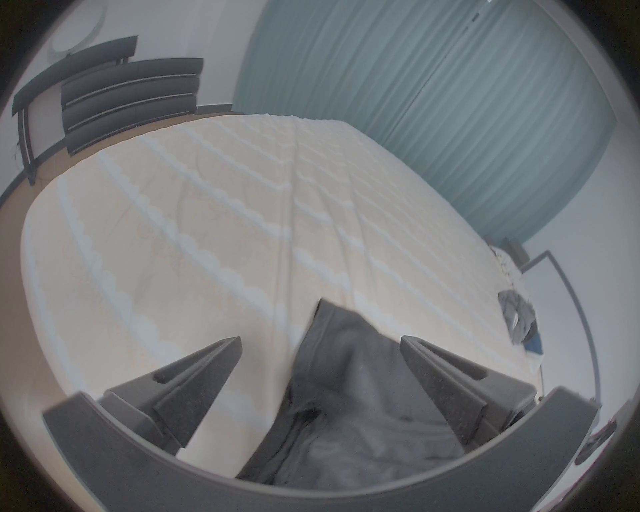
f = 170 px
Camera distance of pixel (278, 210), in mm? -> 214 mm
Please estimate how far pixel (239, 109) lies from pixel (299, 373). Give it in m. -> 2.619 m
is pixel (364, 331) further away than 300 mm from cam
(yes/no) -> no
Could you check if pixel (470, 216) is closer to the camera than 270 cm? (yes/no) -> yes
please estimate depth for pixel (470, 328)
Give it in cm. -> 27.2 cm
